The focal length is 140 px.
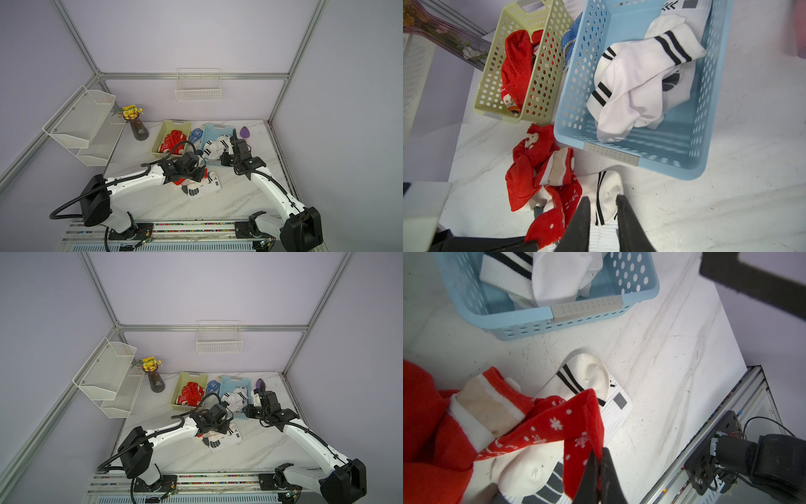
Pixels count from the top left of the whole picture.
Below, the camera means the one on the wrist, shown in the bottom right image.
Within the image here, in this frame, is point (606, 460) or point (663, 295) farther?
point (663, 295)

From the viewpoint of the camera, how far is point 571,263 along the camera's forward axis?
15.6cm

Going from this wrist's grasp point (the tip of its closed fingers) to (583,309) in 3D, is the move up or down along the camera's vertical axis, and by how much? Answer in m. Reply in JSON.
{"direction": "up", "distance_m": 0.112}

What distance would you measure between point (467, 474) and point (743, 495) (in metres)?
0.56

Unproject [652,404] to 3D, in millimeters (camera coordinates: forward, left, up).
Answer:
(269, -96, -51)

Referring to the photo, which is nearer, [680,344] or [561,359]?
[561,359]

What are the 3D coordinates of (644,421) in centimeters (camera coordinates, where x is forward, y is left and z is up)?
(25.9, -7.9, -7.7)

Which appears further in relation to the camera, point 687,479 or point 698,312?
point 698,312

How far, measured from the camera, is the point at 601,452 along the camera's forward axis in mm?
82

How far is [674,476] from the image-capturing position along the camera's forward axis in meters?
0.28

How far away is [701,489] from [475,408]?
1.350 feet

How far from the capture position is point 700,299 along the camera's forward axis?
35.5 cm

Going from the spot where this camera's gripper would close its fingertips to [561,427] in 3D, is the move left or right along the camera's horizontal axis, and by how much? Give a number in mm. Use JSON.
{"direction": "left", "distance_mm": 34}

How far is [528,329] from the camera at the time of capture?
0.549ft

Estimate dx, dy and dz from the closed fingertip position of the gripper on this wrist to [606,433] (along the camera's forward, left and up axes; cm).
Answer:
(11.9, -0.7, -3.0)

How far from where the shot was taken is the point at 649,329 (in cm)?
28.2

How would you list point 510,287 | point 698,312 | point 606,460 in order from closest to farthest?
point 606,460, point 510,287, point 698,312

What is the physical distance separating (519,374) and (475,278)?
0.359ft

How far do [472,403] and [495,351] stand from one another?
64 millimetres

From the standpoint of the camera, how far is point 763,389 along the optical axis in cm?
43.5

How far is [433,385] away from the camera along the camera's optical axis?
0.444 feet

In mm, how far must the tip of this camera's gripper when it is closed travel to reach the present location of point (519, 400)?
115

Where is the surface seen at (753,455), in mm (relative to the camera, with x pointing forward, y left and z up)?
(238, -257, -126)

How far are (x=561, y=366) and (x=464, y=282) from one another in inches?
4.90

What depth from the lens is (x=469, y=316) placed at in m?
0.10

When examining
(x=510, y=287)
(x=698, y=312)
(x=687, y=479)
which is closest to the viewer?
(x=510, y=287)

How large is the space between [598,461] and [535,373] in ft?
0.51
